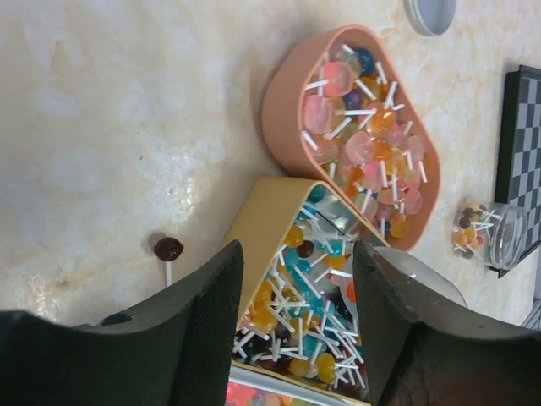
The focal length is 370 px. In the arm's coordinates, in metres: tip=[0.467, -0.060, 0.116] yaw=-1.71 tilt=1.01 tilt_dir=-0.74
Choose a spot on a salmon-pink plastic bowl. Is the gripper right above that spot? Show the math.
Salmon-pink plastic bowl: pixel (281, 116)
Where the gripper would land: (192, 222)
Error right in the picture ≈ 0.044 m
Error up in the picture ≈ 0.064 m
Picture right, in the arm's axes = (cos(yaw), sin(yaw)) = (cos(-1.71), sin(-1.71)) = (-0.139, -0.990)
Picture up, in the arm's axes = (-sin(yaw), cos(yaw)) = (0.990, -0.139)
Move = error right × picture right + error up × picture up = 0.044 × (-0.139, -0.990) + 0.064 × (0.990, -0.139) = (0.057, -0.052) m
Target = tip + move = (0.467, -0.060) + (0.057, -0.052) = (0.524, -0.112) m
Distance to move = √(0.057² + (-0.052)²) = 0.077 m
Lined up (within 0.02 m)? 0.077 ≥ 0.02, so no
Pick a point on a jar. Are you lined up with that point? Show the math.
Jar: pixel (490, 223)
Where the gripper would land: (192, 222)
Error right in the picture ≈ 0.405 m
Error up in the picture ≈ -0.039 m
Picture right, in the arm's axes = (cos(yaw), sin(yaw)) = (cos(-1.71), sin(-1.71)) = (-0.139, -0.990)
Picture up, in the arm's axes = (-sin(yaw), cos(yaw)) = (0.990, -0.139)
Move = error right × picture right + error up × picture up = 0.405 × (-0.139, -0.990) + (-0.039) × (0.990, -0.139) = (-0.095, -0.396) m
Target = tip + move = (0.467, -0.060) + (-0.095, -0.396) = (0.372, -0.456) m
Distance to move = √((-0.095)² + (-0.396)²) = 0.407 m
Lined up (within 0.02 m)? 0.407 ≥ 0.02, so no
